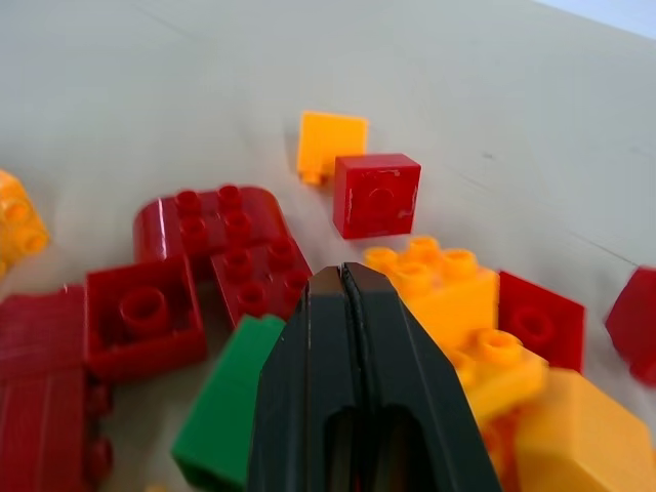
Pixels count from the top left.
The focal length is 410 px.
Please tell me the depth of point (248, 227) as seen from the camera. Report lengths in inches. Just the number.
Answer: 5.6
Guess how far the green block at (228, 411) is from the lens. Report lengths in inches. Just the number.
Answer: 3.5
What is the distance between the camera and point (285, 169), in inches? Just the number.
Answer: 7.6
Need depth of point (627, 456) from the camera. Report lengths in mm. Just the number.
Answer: 87
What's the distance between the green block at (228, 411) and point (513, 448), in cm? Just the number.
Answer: 6.6
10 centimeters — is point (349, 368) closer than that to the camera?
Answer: Yes.
